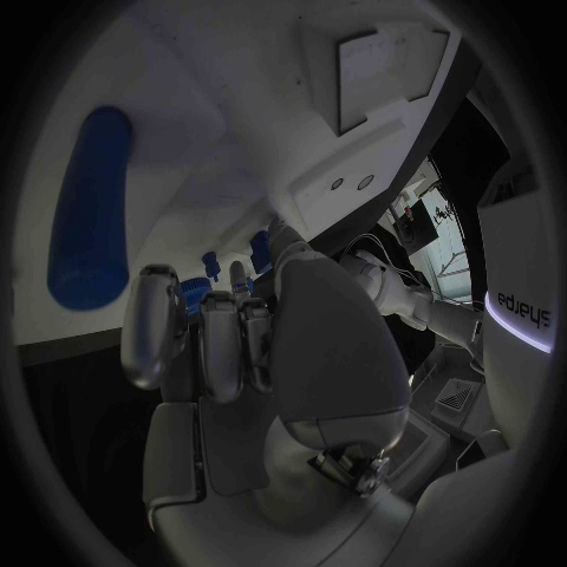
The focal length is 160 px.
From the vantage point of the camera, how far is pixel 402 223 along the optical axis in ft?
4.031

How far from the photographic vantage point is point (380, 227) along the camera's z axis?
1.228 meters

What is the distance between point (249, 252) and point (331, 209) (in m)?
0.105

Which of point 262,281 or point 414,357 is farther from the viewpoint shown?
point 414,357

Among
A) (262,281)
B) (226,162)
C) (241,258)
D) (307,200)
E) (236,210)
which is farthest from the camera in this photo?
(262,281)

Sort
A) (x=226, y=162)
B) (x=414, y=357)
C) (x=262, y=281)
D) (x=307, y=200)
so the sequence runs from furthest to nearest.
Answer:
(x=414, y=357) > (x=262, y=281) > (x=307, y=200) > (x=226, y=162)

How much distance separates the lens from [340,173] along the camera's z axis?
0.114 meters

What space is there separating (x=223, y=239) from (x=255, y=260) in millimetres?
31

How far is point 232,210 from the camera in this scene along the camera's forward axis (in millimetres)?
104

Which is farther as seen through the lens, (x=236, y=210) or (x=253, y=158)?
(x=236, y=210)

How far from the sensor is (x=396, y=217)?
123.7cm

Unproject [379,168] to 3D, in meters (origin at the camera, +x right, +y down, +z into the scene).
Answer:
(0.112, -0.102, 0.138)

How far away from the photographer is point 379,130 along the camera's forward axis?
0.276 feet

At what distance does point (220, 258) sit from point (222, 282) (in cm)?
7.2

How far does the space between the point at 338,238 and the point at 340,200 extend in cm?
22.9

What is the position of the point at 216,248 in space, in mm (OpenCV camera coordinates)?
(-57, -25, 136)

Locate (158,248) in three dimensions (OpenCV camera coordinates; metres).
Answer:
(-0.081, -0.018, 0.087)

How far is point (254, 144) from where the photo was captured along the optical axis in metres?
0.067

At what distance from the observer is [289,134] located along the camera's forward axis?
0.071 metres

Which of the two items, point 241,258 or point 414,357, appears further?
point 414,357

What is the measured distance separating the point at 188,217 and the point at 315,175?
0.306ft

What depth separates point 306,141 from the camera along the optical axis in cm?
8.0

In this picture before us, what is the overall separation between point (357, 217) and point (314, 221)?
6.87 inches
